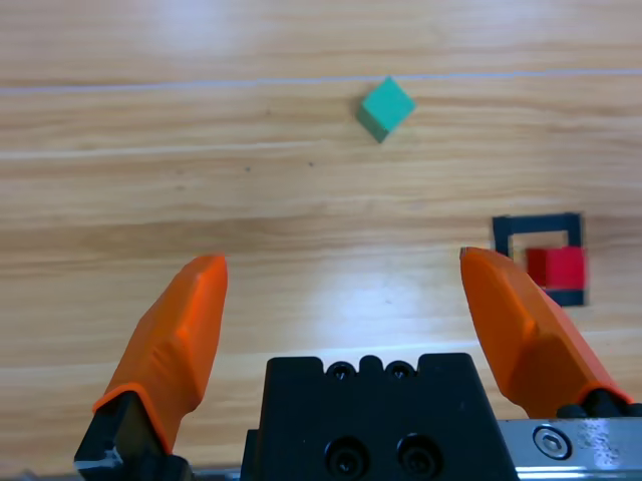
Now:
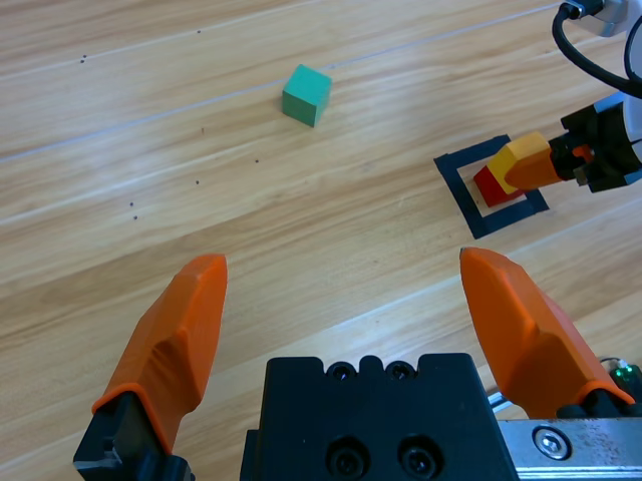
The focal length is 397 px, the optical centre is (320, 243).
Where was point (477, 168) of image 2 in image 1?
[532, 241]
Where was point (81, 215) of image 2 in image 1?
[131, 170]
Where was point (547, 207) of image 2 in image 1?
[588, 303]
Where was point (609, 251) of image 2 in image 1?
[626, 367]
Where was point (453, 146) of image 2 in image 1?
[517, 210]
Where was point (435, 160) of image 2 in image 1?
[493, 219]
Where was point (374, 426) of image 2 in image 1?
on the gripper
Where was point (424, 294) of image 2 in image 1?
[424, 348]
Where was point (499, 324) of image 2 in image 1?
on the gripper
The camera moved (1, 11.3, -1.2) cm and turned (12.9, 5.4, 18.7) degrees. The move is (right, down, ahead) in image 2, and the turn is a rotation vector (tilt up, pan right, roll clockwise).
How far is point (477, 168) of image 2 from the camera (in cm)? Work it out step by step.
Same point in image 1: (532, 241)
Lens distortion: small
Corrected for the turn = (532, 241) rotated by (-12.9, -5.4, -18.7) degrees = (490, 268)
Parallax in y = 268 - 168 = 100 px
Pixels from centre = 268 - 243 = 25 px
Depth = (focal length * move down - pixels from centre * move ahead) / parallax = (397 * 11.3 - 25 * (-1.2)) / 100 = (4486.1 - (-30)) / 100 = 4516.1 / 100 = 45.2 cm
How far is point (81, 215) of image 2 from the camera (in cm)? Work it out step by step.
Same point in image 1: (131, 170)
Lens distortion: small
Corrected for the turn = (131, 170) rotated by (-12.9, -5.4, -18.7) degrees = (83, 331)
Parallax in y = 331 - 215 = 116 px
Pixels from centre = 331 - 243 = 88 px
Depth = (focal length * move down - pixels from centre * move ahead) / parallax = (397 * 11.3 - 88 * (-1.2)) / 116 = (4486.1 - (-105.6)) / 116 = 4591.7 / 116 = 39.6 cm
